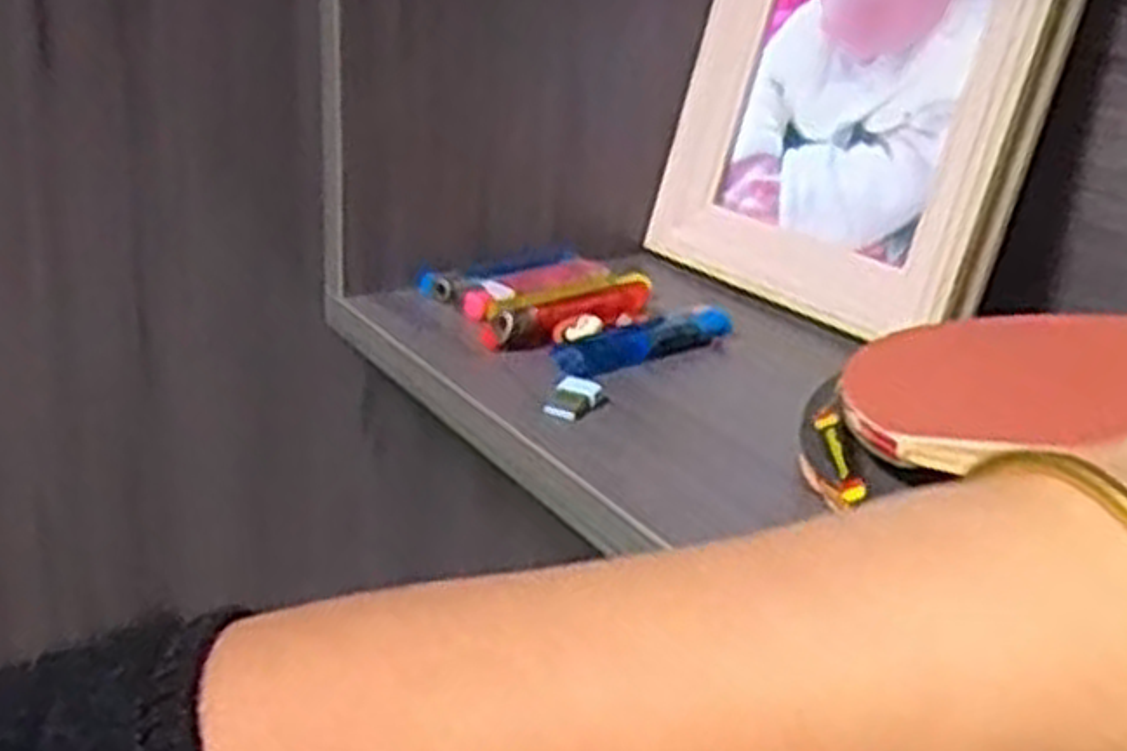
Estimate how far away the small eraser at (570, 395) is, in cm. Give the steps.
Opposite edges: (546, 399), (606, 399)
Physical span ≈ 2.1 cm
Span in pixels = 606 - 546 = 60 px
Focal length ≈ 1250 px
Distance from the camera = focal length · physical span / span in pixels = 1250 · 2.1 / 60 = 43.8 cm
